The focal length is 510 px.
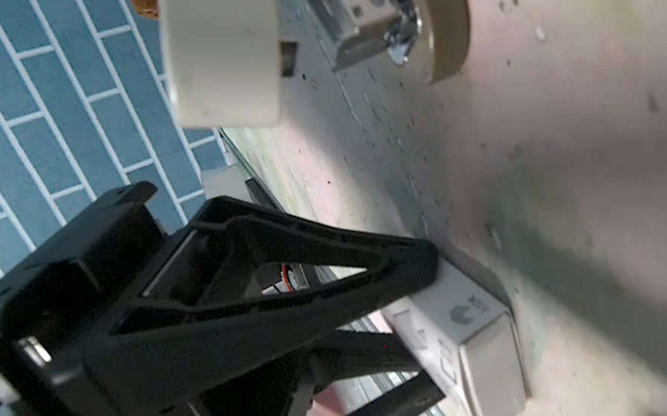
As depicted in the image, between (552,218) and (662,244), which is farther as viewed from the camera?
(552,218)

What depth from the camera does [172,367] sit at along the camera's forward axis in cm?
13.1

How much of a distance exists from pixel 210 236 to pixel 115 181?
0.65 meters

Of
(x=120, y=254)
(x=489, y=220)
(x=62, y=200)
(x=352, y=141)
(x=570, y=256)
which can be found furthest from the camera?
(x=62, y=200)

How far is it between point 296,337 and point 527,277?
59 millimetres

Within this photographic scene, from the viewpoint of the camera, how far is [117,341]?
12.8cm

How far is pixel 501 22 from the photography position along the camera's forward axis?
7.9 cm

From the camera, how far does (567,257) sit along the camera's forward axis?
87mm

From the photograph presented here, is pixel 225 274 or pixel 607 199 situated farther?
pixel 225 274

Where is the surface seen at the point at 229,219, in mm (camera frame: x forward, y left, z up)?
(164, 28, -3)

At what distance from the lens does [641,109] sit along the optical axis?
57 millimetres

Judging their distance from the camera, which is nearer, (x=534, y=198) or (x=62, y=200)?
(x=534, y=198)

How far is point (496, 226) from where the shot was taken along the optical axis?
0.352ft

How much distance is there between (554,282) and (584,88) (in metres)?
0.04

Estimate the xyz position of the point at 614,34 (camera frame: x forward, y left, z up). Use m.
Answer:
(0.057, -0.035, 0.020)

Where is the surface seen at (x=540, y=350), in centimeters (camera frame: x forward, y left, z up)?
(11.1, -4.8, -3.1)

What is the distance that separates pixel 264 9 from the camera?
0.08 meters

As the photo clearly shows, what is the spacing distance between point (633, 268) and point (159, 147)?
2.455 feet

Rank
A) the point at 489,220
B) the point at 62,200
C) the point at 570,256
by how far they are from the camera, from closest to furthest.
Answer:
the point at 570,256 < the point at 489,220 < the point at 62,200

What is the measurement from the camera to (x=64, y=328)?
0.14 m

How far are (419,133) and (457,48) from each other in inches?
1.50

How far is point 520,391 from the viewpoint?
127 mm
